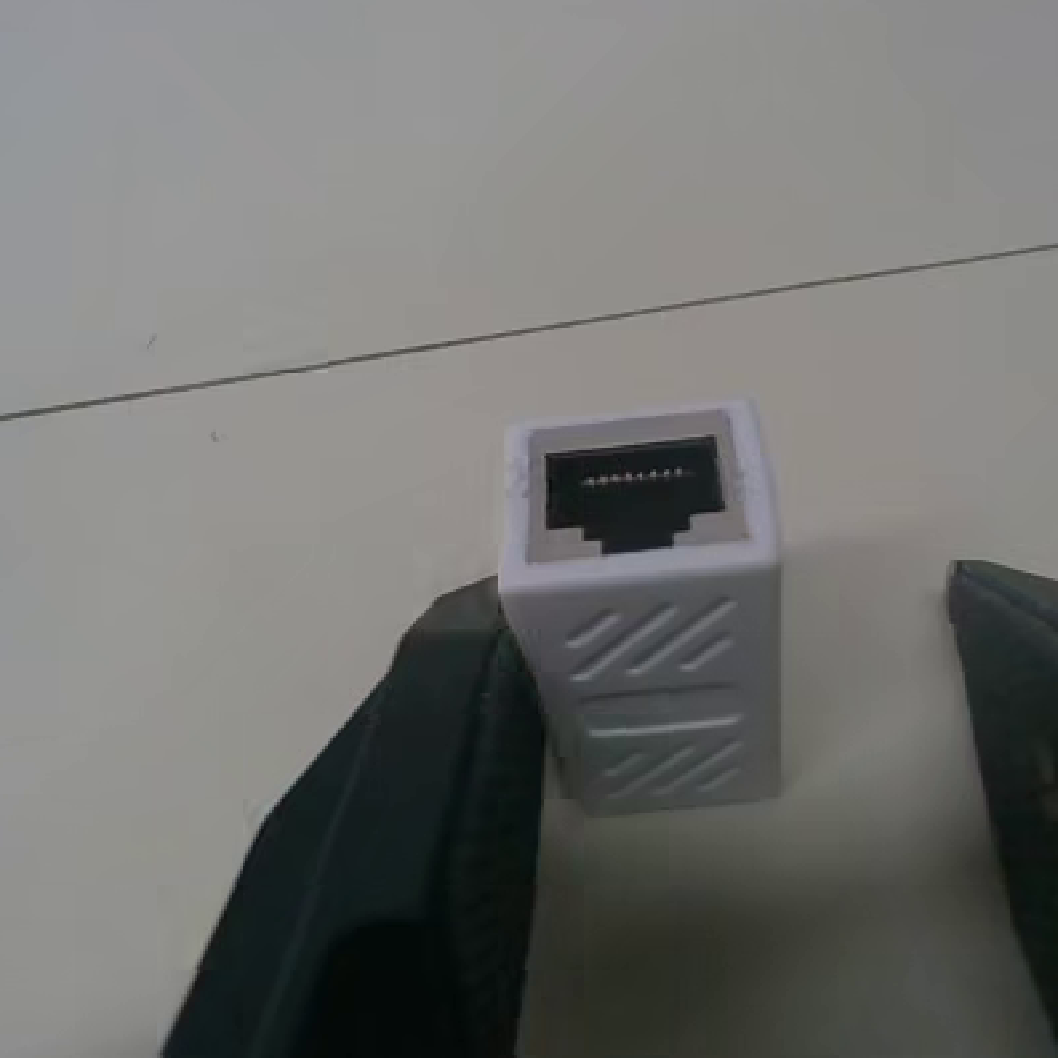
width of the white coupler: 2.0cm.
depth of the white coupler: 7.8cm.
